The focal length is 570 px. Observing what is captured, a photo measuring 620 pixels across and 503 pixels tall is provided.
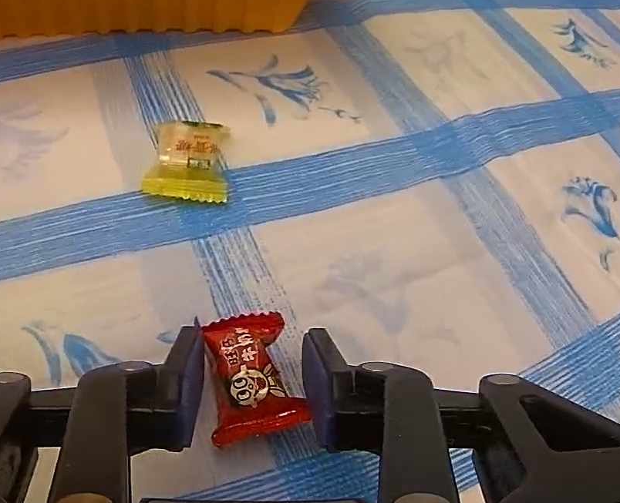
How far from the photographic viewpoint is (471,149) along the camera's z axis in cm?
25.7

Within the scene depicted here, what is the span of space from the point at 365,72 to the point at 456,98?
0.048 meters

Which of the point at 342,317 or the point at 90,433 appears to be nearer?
the point at 90,433

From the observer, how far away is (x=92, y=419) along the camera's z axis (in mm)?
76

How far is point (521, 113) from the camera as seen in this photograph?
28.0 centimetres

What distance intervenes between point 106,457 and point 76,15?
25.3 cm

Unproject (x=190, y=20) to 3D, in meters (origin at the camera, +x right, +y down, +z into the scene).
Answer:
(-0.059, -0.117, 0.273)

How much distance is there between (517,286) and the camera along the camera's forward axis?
21.5 centimetres

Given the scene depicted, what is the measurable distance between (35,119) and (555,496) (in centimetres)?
24.1

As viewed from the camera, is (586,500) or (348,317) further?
(348,317)

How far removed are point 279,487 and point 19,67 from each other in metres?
0.226

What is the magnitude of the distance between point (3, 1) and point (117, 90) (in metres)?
0.078

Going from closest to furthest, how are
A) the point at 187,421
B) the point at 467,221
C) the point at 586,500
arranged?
the point at 586,500, the point at 187,421, the point at 467,221

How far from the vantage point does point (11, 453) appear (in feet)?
0.234

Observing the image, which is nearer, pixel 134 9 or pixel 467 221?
pixel 467 221

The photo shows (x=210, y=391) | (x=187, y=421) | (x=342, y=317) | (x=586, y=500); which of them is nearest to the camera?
(x=586, y=500)

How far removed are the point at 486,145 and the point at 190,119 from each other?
137mm

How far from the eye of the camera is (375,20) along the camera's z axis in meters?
0.311

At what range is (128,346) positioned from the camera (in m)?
0.177

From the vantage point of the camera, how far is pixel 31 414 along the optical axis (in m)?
0.082

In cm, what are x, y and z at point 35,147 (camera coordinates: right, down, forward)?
(-11.4, -4.2, 21.9)

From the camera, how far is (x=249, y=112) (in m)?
0.251

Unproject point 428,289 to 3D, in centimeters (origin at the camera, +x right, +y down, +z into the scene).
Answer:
(4.4, 1.4, 20.9)
